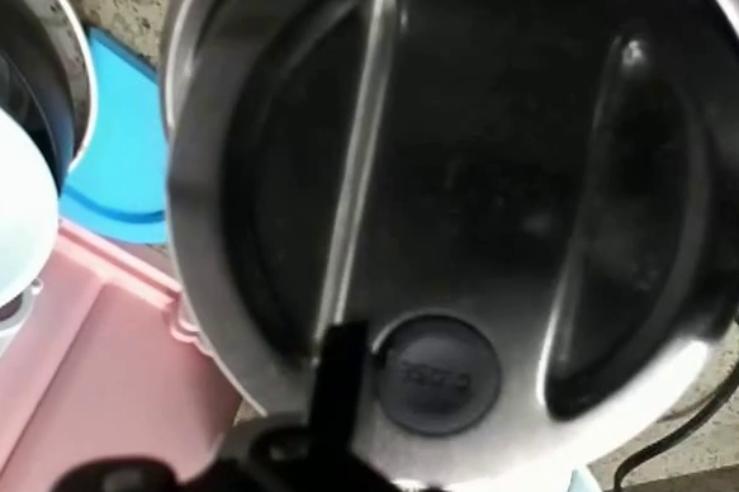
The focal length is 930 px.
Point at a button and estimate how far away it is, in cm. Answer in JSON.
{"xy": [441, 365], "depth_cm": 16.6}
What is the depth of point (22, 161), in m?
0.395
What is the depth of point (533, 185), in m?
0.158
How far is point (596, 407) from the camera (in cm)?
16.9
